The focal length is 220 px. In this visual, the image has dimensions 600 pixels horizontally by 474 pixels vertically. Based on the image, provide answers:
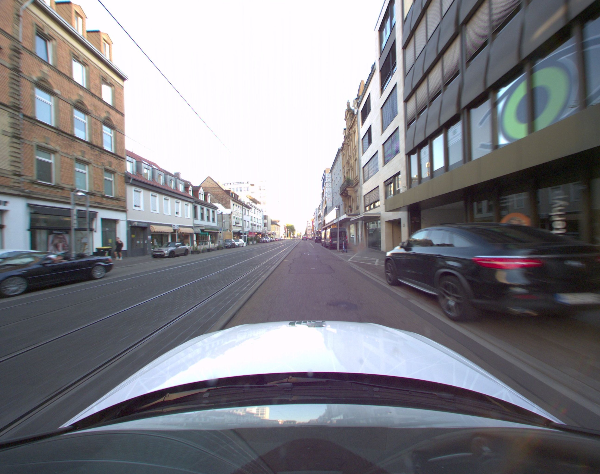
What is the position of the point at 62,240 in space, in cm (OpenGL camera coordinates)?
(-1678, -33, -1560)

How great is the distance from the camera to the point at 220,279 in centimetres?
801

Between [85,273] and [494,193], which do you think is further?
[85,273]

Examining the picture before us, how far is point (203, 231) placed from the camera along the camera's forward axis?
119 feet

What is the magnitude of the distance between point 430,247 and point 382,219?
1544cm

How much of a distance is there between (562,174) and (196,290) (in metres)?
10.6

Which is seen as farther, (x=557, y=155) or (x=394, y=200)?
(x=394, y=200)

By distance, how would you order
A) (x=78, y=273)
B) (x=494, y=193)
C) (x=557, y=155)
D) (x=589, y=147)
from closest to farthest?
(x=589, y=147), (x=557, y=155), (x=494, y=193), (x=78, y=273)

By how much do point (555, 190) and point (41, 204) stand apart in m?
25.1

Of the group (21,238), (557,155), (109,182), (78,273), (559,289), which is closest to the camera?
(559,289)

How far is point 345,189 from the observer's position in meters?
31.4

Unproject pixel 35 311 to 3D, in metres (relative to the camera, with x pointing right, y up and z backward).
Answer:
(-5.78, -1.62, -4.82)

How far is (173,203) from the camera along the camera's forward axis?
2809cm

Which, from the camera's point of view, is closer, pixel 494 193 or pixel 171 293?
pixel 171 293

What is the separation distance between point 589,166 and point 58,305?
13.2 metres

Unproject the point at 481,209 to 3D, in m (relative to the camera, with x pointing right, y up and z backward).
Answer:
(7.27, 1.07, -9.20)

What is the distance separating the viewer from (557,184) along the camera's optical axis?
265 inches

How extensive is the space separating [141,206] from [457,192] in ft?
86.6

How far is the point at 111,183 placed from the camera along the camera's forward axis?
19.3 meters

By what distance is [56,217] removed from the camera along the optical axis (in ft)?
50.5

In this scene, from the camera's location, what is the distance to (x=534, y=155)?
5149 millimetres

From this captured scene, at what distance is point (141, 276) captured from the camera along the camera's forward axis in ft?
30.2

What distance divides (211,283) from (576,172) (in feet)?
33.9
